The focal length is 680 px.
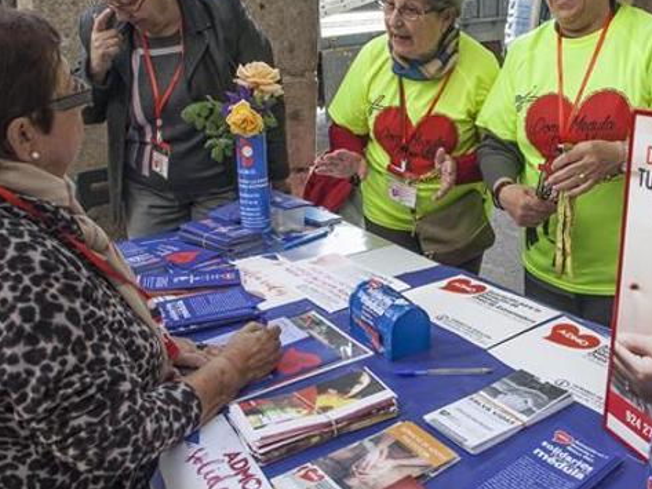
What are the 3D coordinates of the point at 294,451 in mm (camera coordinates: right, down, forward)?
(-51, 346, 1147)

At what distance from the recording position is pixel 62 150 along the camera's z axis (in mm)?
1148

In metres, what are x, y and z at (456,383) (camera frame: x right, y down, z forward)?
(0.26, 0.28, 1.33)

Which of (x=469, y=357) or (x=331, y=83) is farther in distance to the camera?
(x=331, y=83)

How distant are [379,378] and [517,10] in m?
7.27

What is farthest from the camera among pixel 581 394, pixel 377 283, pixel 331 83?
pixel 331 83

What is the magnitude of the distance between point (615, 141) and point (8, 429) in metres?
1.49

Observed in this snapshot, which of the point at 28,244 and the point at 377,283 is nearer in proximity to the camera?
the point at 28,244

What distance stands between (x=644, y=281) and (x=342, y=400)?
57 centimetres

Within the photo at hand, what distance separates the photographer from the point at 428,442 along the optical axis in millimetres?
1134

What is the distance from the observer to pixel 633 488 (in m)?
1.01

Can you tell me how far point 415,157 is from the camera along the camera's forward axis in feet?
7.44

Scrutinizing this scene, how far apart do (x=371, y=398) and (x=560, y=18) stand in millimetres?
1257

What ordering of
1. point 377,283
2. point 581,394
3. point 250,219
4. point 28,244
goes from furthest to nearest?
point 250,219 → point 377,283 → point 581,394 → point 28,244

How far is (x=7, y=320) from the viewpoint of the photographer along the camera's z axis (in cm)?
96

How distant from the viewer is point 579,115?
1.78 m

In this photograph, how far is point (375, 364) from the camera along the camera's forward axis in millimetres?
1415

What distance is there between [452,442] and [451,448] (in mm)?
14

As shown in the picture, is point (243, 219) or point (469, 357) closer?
point (469, 357)

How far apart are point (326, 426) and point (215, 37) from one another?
1759 millimetres

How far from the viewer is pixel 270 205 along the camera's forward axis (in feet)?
7.72

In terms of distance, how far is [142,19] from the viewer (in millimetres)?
2386

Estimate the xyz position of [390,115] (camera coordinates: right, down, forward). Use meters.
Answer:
(0.22, -0.43, 2.29)
